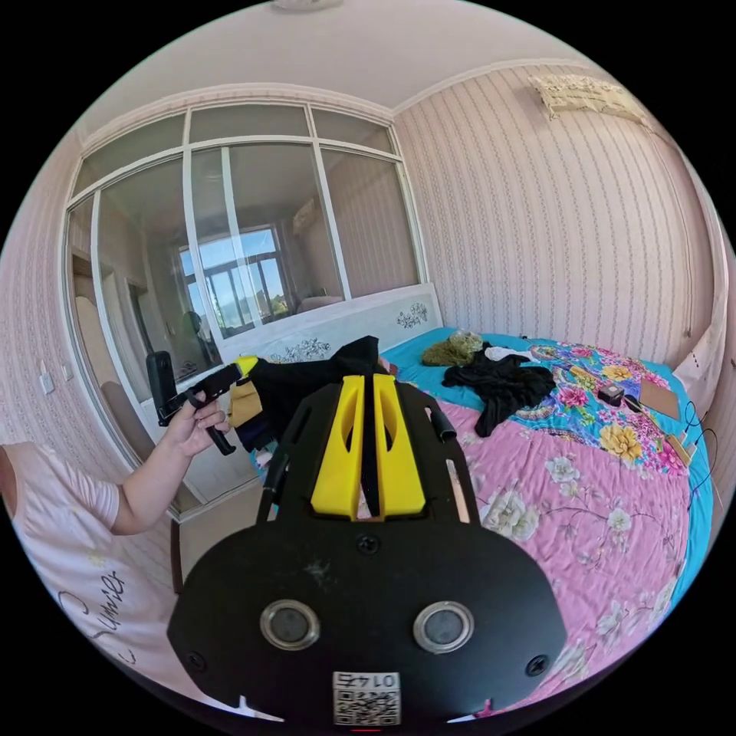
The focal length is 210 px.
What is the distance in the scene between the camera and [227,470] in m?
1.241

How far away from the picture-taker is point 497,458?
0.562 metres

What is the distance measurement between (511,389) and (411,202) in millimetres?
1870

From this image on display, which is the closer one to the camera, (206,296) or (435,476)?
(435,476)

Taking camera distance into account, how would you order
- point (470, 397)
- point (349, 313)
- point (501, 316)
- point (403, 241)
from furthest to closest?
point (403, 241) → point (501, 316) → point (349, 313) → point (470, 397)

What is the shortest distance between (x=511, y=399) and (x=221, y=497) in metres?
1.880

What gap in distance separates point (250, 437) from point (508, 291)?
6.160ft

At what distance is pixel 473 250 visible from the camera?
1.469m

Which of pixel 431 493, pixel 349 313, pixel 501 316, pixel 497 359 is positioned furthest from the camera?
pixel 501 316

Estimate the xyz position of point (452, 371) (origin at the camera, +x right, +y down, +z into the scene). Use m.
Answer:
(0.430, -0.020, 1.060)

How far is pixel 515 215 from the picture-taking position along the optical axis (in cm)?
106.4

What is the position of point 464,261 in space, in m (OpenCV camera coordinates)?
(0.808, -0.972, 1.578)

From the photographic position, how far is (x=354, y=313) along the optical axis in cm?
128.8

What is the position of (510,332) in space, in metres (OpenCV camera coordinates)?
(1.152, -0.350, 1.516)

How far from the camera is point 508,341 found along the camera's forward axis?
4.397 ft

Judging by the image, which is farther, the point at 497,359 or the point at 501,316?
the point at 501,316

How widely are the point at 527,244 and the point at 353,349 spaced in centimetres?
150.5

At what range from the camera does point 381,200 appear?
1.708 metres

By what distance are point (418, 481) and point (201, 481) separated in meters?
1.756

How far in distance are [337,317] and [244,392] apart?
688 mm

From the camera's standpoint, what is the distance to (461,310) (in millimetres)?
1805

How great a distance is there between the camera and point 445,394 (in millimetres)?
931

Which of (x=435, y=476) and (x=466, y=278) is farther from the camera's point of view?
(x=466, y=278)
